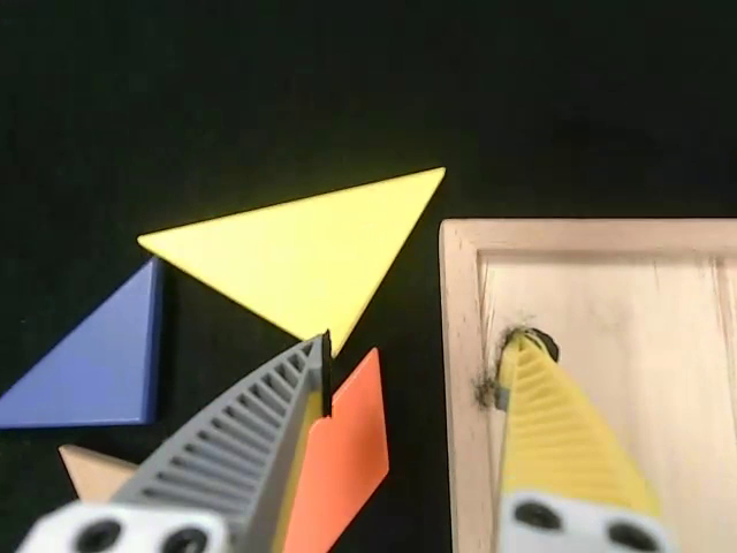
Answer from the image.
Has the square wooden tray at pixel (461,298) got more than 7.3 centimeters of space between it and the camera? yes
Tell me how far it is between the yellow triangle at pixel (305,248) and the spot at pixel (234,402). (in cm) 6.3 centimeters
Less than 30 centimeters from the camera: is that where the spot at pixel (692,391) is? yes
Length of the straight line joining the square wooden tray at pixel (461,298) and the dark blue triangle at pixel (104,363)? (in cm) 10.0 centimeters
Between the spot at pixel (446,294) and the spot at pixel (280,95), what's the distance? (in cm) 8.5 centimeters
